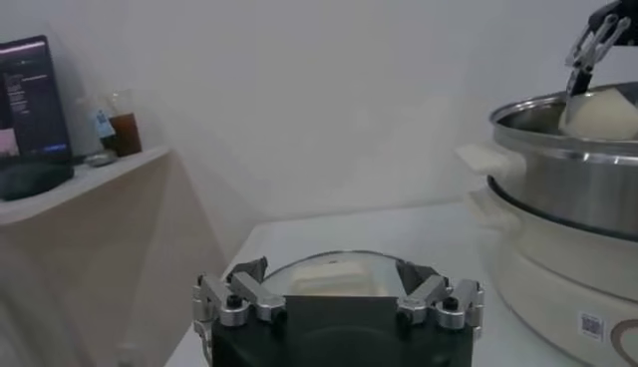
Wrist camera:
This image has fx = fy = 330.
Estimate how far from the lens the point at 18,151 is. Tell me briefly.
The z-distance from the camera to the point at 18,151 is 70.9 centimetres.
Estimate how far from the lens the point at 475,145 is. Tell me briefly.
The z-distance from the camera to the point at 475,145 is 35.2 centimetres.
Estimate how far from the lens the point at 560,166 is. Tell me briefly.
The z-distance from the camera to the point at 560,166 is 26.1 centimetres.
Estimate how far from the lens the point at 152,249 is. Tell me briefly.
The z-distance from the camera to the point at 152,249 is 80.6 centimetres.
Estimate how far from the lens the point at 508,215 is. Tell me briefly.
The z-distance from the camera to the point at 508,215 is 32.2 centimetres.
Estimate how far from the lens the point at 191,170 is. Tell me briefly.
The z-distance from the camera to the point at 191,170 is 72.0 centimetres.
